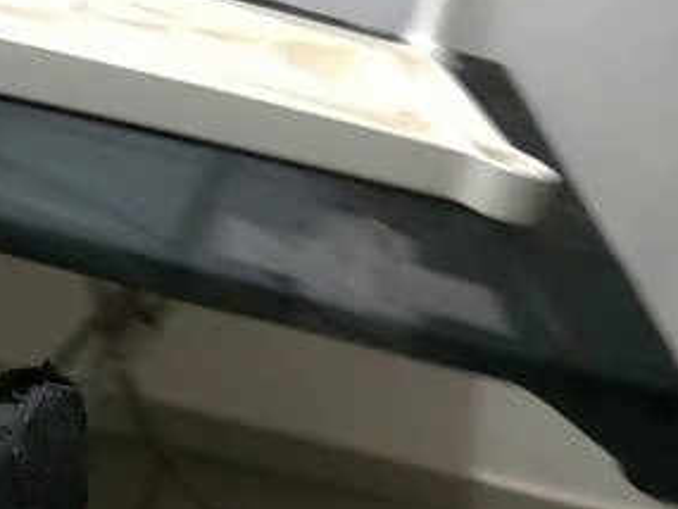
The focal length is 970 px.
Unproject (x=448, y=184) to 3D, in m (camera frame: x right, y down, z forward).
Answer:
(0.078, -0.050, 0.708)

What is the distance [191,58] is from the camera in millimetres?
745

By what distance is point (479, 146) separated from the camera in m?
0.722

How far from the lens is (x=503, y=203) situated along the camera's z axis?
2.286 ft

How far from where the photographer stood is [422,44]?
101.5 centimetres

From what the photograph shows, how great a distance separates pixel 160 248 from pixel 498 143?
0.335 meters

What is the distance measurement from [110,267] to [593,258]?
0.352 metres

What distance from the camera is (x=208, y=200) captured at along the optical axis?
1.896ft

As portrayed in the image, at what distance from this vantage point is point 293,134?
68.4 cm

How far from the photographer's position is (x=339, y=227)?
0.600m

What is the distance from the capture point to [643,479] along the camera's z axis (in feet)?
1.865

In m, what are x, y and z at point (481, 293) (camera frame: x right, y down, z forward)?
(0.081, 0.023, 0.561)

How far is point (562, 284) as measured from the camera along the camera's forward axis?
61.4 centimetres

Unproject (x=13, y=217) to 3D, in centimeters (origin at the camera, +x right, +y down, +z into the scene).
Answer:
(-16.5, -1.8, 48.6)

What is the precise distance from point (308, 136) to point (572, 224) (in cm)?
21.7
